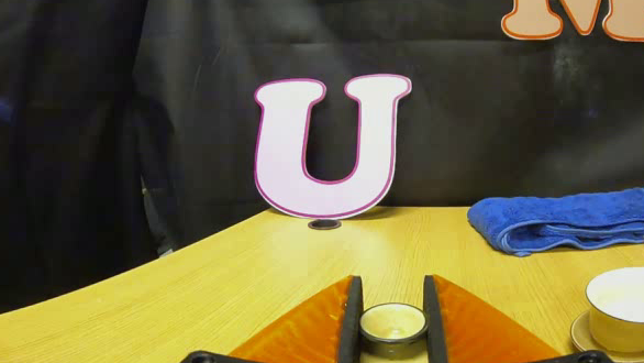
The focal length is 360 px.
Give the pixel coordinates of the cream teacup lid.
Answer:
(392, 325)

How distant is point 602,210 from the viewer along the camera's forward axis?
1.497ft

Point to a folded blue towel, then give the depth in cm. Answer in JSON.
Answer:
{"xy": [581, 220], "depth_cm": 43.9}

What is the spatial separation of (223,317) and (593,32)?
872 mm

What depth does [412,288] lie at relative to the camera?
378 millimetres

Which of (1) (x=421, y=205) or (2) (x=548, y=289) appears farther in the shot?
(1) (x=421, y=205)

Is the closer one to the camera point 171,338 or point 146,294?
point 171,338

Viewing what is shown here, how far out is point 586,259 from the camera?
38.1 cm

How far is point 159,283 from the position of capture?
38.2 centimetres

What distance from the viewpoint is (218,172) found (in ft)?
2.78

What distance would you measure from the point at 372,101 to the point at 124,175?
25.99 inches

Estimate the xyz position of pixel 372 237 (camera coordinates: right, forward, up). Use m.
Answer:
(0.079, 0.578, -0.106)

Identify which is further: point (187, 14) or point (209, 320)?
point (187, 14)

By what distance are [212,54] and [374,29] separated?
406mm

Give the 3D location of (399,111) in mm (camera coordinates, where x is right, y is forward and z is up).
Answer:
(163, 720, 168)

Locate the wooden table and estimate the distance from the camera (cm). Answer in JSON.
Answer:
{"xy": [187, 305], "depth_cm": 33.8}

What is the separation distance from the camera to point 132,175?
0.84 m

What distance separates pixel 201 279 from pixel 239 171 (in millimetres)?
461

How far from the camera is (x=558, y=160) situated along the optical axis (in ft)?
2.09

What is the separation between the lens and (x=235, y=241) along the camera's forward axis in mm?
557
